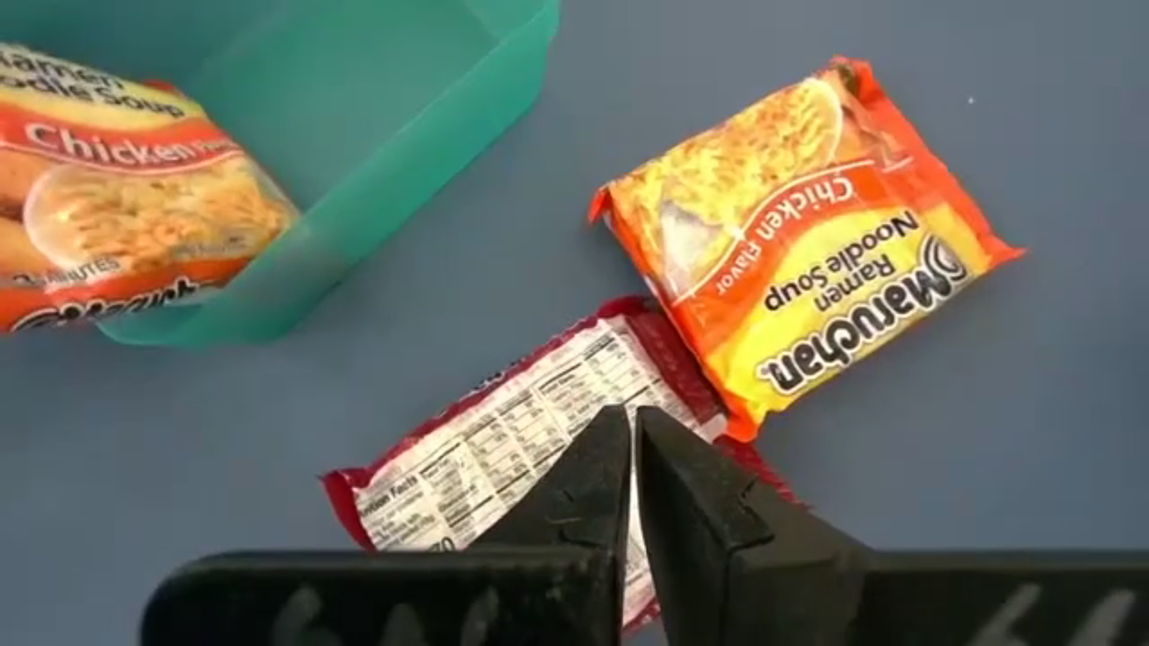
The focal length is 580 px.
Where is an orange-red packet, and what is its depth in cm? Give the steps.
Pixel: (803, 232)
Edge pixels: (725, 122), (878, 346)
Span in pixels = sqrt((878 - 725)**2 + (346 - 122)**2) = 271 px
Physical span ~ 10.3 cm
Depth = focal length * physical span / span in pixels = 580 * 10.3 / 271 = 22.0 cm
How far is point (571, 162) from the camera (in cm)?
25.0
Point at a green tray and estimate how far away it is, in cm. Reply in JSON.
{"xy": [365, 90], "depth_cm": 25.0}
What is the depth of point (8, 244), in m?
0.14
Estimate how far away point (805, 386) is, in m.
0.21
